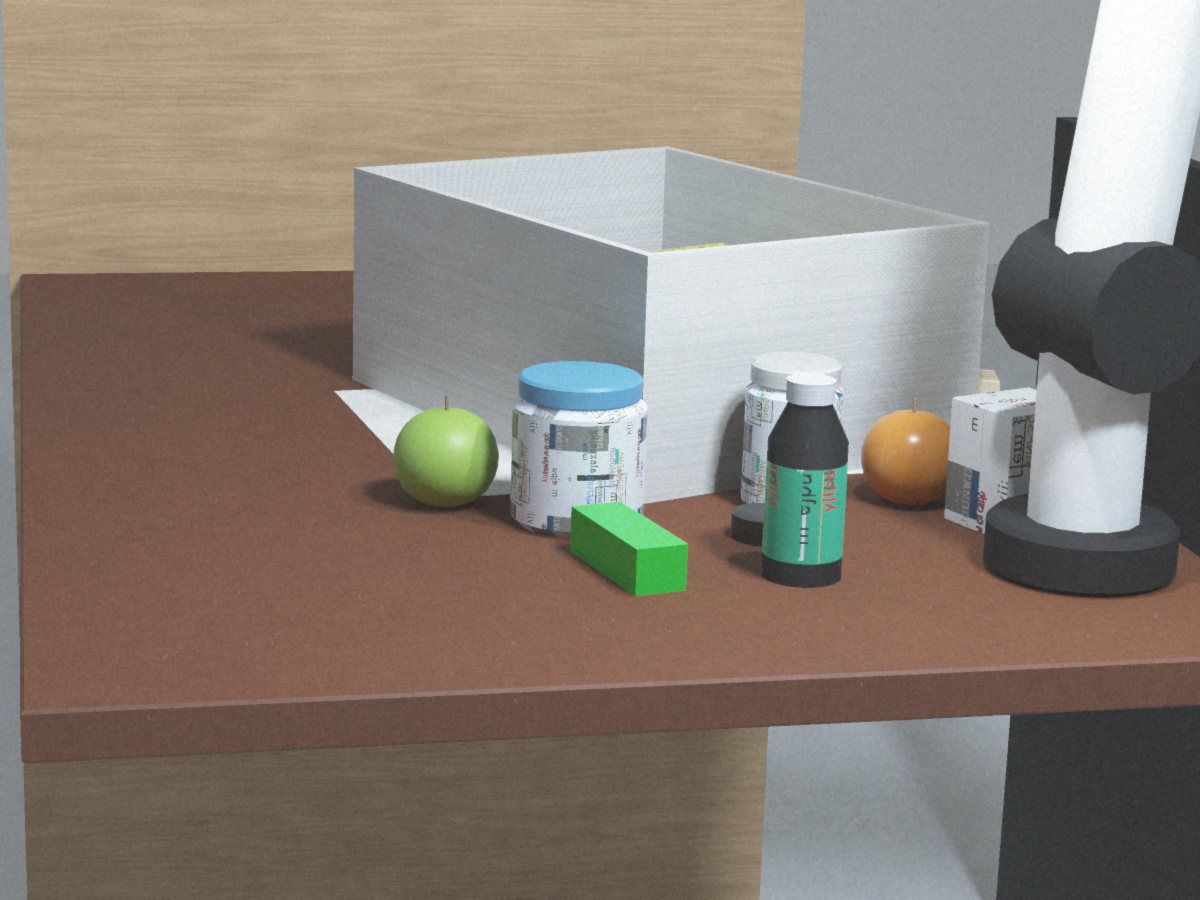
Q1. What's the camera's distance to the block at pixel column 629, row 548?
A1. 1.55 metres

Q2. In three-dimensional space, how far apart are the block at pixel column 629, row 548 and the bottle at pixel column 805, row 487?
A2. 0.11 metres

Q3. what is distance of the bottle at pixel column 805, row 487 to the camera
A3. 1.56 metres

